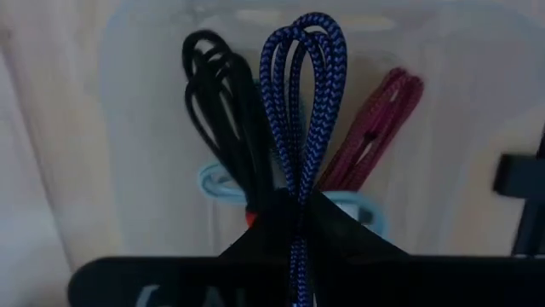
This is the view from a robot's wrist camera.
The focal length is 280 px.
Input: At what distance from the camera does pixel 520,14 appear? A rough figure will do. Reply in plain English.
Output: That's 0.14 meters.
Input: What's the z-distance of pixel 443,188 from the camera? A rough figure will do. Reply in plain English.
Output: 0.18 meters or so.
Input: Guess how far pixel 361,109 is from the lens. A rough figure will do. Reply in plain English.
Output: It's 0.16 meters away.
